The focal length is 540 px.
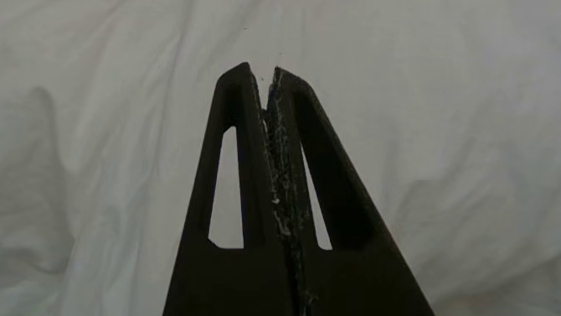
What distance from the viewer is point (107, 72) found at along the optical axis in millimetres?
384

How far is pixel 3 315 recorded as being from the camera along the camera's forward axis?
1.212 ft

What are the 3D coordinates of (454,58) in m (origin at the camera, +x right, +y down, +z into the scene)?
(0.110, -0.065, 0.354)

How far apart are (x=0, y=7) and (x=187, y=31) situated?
17.6 cm

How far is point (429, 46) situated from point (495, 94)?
0.05m

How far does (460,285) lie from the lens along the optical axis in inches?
13.95

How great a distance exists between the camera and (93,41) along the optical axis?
1.308 ft

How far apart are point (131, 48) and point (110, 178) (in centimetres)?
10.3

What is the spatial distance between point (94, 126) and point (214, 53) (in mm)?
100

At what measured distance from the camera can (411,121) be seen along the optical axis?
339mm

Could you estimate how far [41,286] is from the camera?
1.241 ft

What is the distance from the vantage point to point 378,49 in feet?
1.16

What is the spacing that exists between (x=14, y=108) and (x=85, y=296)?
5.67 inches

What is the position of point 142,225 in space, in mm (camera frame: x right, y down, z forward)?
(-87, 42, 338)

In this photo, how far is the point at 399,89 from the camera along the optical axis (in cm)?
34.4

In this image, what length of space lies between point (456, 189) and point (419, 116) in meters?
0.05

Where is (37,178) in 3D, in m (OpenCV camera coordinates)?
(-0.174, 0.015, 0.372)

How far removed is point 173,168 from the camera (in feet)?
1.12
